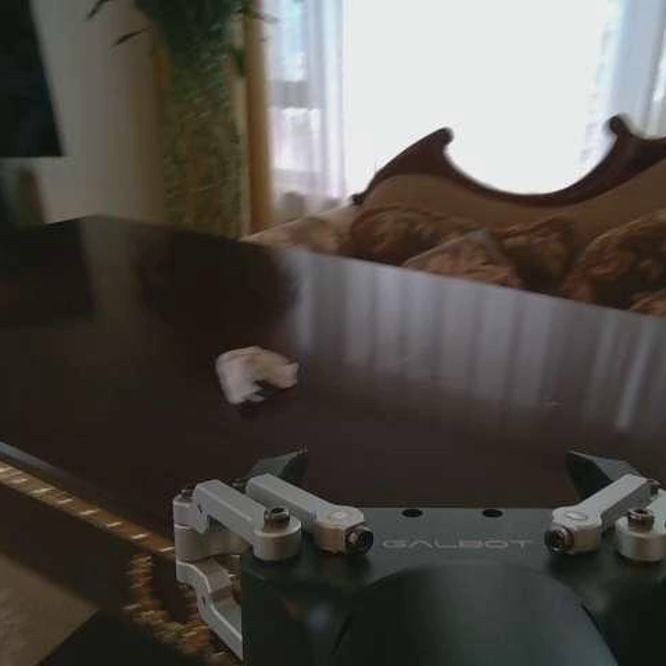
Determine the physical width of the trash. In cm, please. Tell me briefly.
The trash measures 4 cm across.
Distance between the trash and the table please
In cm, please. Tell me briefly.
The Euclidean distance from the trash to the table measures 24 cm.
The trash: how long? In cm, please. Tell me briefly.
The longest measurement of the trash is around 6 cm.
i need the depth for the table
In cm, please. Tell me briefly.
The table sits 45 cm from the camera.
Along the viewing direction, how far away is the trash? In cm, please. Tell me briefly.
In this image, the depth of the trash is roughly 40 cm.
